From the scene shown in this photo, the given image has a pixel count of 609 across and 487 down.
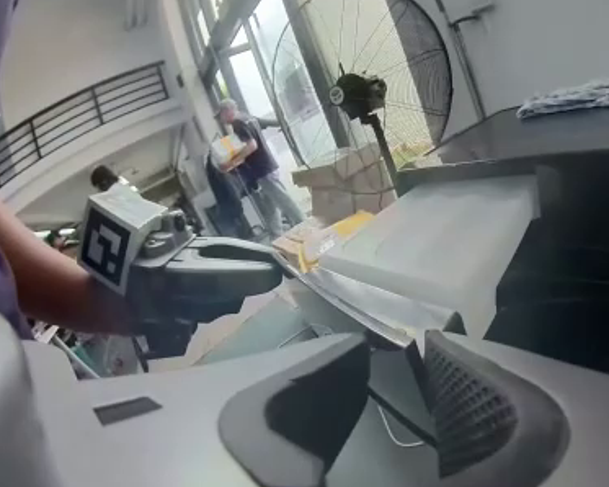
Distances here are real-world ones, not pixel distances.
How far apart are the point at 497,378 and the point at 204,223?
579.6cm

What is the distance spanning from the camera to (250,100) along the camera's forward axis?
9.544 feet

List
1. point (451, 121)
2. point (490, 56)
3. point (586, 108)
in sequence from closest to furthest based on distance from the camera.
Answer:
point (586, 108)
point (490, 56)
point (451, 121)

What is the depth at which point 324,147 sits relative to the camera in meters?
2.172

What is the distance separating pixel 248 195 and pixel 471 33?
3454 mm

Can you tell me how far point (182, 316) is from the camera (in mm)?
246

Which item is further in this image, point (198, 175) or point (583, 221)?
point (198, 175)

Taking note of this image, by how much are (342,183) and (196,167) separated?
4.549 metres

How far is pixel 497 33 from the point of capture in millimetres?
472

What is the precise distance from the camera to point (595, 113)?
0.474ft

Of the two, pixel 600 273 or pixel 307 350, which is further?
pixel 600 273

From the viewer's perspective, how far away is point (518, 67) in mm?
480

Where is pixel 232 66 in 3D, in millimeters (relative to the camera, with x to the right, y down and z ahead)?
(-1096, -2238, 2889)

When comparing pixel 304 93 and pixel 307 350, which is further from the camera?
pixel 304 93

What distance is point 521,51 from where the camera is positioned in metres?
0.441

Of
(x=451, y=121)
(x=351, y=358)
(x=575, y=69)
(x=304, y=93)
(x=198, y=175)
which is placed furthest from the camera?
(x=198, y=175)

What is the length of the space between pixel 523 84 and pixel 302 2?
1755 millimetres

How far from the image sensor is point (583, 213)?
0.122 metres

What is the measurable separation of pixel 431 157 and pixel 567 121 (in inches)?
8.09

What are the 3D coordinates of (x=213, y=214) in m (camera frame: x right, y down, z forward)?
(-1.715, -0.498, 4.760)

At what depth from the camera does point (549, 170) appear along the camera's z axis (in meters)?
0.136

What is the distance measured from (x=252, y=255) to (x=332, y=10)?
1.802 metres

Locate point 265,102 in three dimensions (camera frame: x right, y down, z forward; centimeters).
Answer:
(-52.9, -157.3, 265.0)
